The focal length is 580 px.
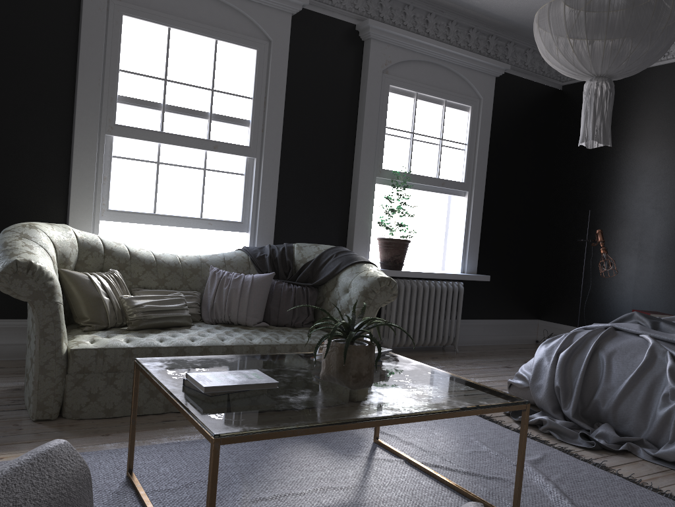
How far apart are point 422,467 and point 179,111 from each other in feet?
12.2

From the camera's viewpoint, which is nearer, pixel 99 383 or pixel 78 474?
pixel 78 474

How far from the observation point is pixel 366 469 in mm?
3085

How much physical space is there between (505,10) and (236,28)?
3121 millimetres

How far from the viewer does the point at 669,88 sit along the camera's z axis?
263 inches

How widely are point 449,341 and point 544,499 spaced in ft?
12.8

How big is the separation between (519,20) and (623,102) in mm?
1664

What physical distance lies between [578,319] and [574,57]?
4.35m

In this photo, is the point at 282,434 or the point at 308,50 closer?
the point at 282,434

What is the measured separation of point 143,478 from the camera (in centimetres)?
273

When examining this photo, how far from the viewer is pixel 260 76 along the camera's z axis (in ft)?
18.2

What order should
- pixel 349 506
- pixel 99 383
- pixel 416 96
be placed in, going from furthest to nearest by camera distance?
pixel 416 96 > pixel 99 383 > pixel 349 506

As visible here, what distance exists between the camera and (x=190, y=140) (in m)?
5.25

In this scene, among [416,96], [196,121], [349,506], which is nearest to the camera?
[349,506]

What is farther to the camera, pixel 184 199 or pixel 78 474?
pixel 184 199

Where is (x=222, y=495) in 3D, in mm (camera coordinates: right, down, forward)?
(-519, 1037, 2635)

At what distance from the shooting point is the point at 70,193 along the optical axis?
475 cm

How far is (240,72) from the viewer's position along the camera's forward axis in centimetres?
547

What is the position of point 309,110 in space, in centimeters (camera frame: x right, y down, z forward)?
(-29, -158, 597)

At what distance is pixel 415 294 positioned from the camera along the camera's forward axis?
639cm

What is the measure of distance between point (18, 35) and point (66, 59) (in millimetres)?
367

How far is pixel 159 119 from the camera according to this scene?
5118mm

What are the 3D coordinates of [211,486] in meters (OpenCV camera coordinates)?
(-0.39, 0.69, 1.82)
